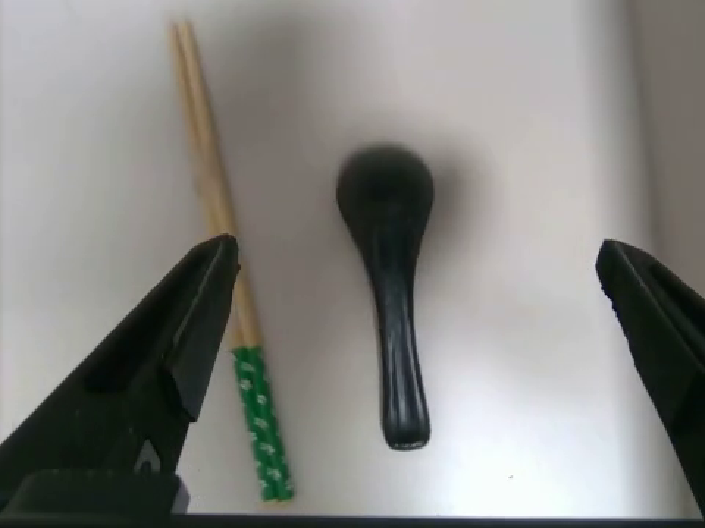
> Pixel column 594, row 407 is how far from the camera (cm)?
24.2 cm.
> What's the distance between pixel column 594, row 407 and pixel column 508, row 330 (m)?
0.059 m.
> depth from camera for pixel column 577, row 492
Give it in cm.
23.7 cm.
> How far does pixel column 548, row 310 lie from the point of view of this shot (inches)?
9.6 in.
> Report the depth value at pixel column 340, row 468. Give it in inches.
9.8 in.
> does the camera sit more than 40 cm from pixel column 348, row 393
No.
